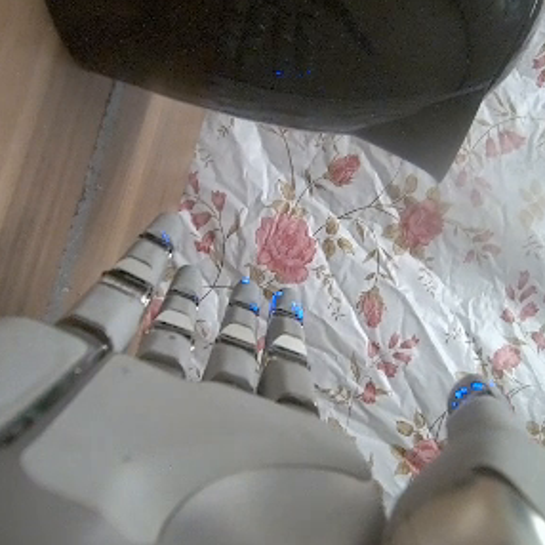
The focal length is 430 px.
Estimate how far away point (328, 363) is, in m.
0.53
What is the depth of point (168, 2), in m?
0.17
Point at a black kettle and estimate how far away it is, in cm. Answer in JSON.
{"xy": [343, 29], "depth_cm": 17.2}
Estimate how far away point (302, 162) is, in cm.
54.1
